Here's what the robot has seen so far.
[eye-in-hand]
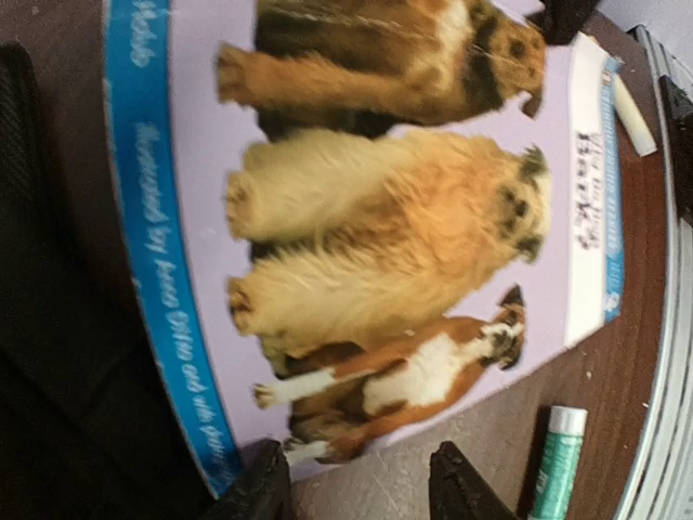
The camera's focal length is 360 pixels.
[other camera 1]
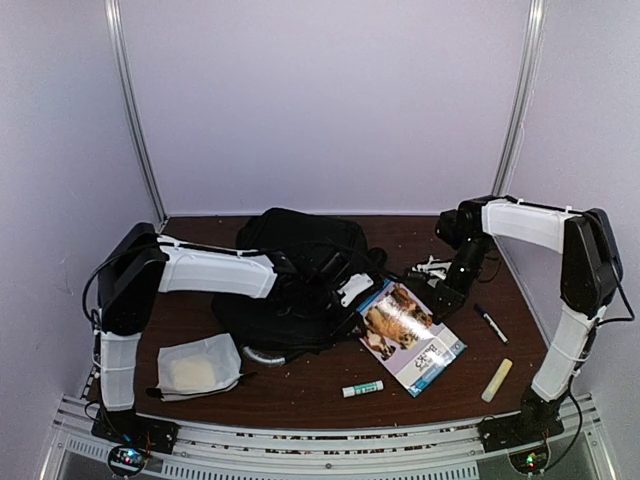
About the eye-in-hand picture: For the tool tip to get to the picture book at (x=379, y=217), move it 0.2 inches to the right, 2.4 inches up and 1.1 inches forward.
